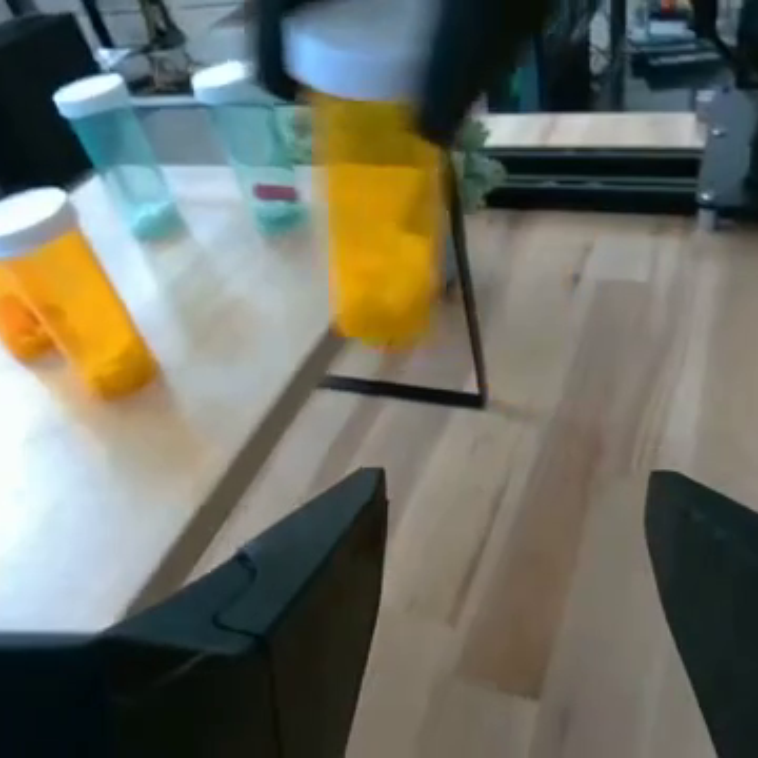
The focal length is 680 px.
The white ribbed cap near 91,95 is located 26 cm from the end effector's fingertips.
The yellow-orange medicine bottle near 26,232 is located 16 cm from the end effector's fingertips.
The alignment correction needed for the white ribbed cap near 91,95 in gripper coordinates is 16 cm to the left and 7 cm up.
